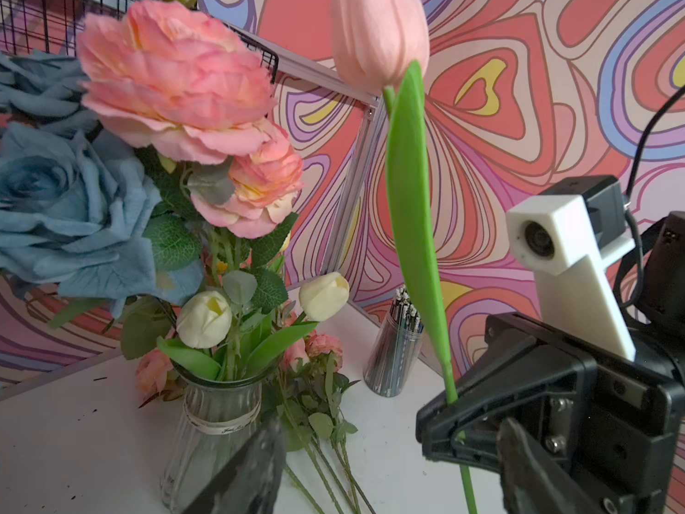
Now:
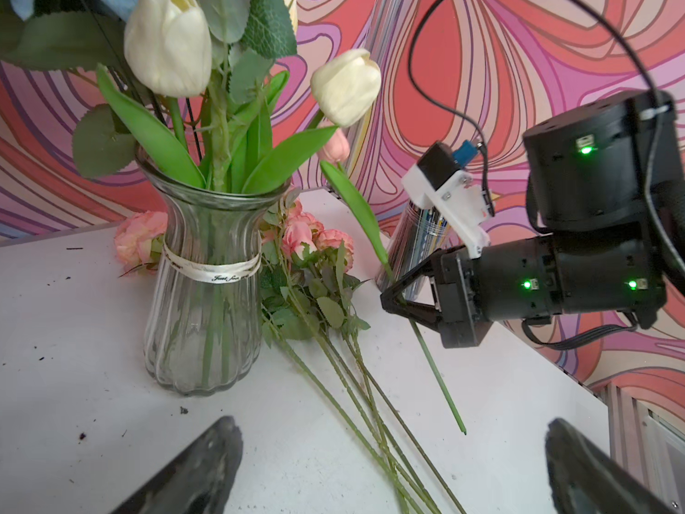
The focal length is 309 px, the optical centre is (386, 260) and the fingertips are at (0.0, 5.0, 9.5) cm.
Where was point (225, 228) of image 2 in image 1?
[234, 395]
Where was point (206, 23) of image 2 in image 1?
[230, 312]
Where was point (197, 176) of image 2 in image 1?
[214, 366]
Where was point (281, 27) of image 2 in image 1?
[278, 290]
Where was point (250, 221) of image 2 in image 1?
[253, 386]
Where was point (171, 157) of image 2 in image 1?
[197, 363]
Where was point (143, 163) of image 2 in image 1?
[176, 365]
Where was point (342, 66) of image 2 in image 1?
[321, 288]
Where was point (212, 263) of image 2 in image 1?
[222, 420]
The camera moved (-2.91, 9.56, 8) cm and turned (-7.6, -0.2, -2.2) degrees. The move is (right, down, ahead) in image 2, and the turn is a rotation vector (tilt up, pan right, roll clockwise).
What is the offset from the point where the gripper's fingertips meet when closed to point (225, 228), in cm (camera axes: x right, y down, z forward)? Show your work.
Same point in image 1: (234, 395)
Lens distortion: small, but non-square pixels can throw off triangulation
Estimated depth ≈ 22.3 cm
Right of the camera ≈ -11.7 cm
Down from the camera ≈ -2.1 cm
From the fingertips = (right, down, depth) - fingertips = (-11.7, -2.1, 22.3) - (0.0, 5.0, 9.5) = (-11.7, -7.1, 12.8) cm
Is that point where the fingertips would close? no
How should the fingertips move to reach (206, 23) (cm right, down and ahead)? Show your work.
Same point in image 1: (230, 312)
Lens distortion: small, but non-square pixels can throw off triangulation
Estimated depth ≈ 13.2 cm
Right of the camera ≈ -7.8 cm
Down from the camera ≈ -9.5 cm
From the fingertips = (right, down, depth) - fingertips = (-7.8, -9.5, 13.2) - (0.0, 5.0, 9.5) = (-7.8, -14.5, 3.7) cm
Is that point where the fingertips would close? no
